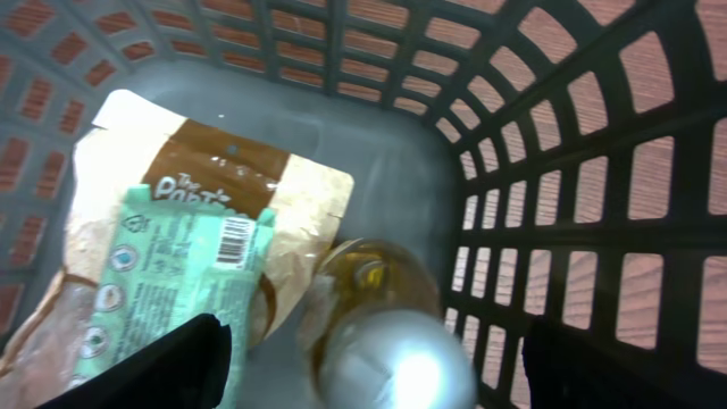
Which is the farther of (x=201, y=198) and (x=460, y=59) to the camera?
(x=201, y=198)

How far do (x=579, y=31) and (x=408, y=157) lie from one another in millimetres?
130

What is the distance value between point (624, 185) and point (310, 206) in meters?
0.164

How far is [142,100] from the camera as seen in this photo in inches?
9.07

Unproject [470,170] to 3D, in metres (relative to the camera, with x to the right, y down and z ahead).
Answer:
(0.064, -0.021, 0.222)

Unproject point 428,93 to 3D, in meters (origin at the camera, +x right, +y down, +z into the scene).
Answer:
(0.035, -0.061, 0.203)

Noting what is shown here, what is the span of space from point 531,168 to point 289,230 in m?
0.138

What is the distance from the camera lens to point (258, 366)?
0.719ft

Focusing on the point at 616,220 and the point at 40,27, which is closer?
the point at 616,220

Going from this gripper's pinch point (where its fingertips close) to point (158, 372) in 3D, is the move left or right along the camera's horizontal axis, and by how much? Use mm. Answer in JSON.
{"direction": "left", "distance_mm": 37}

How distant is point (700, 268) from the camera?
0.090 metres

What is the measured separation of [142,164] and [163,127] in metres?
0.028

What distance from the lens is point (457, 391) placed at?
70 millimetres

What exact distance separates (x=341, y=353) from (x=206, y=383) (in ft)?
0.124

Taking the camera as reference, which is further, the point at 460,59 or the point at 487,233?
the point at 487,233

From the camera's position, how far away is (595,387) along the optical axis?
2.59 inches

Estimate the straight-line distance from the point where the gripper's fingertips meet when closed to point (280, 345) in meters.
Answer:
0.145

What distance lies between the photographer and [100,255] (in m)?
0.186

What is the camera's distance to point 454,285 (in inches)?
8.57

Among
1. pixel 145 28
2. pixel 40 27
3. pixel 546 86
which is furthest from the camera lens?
pixel 145 28

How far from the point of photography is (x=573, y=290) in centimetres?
13.1

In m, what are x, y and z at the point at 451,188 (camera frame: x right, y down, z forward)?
(0.056, -0.011, 0.238)

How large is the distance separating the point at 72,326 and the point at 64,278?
0.025 metres

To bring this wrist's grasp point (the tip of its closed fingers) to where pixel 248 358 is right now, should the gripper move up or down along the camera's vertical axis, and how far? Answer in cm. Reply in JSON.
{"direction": "down", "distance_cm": 5.7}

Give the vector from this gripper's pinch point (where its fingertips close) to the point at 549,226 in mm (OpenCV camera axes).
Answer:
(76, -25, 54)

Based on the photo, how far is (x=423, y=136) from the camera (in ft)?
0.785

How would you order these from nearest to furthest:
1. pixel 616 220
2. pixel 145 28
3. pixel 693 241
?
pixel 693 241, pixel 616 220, pixel 145 28
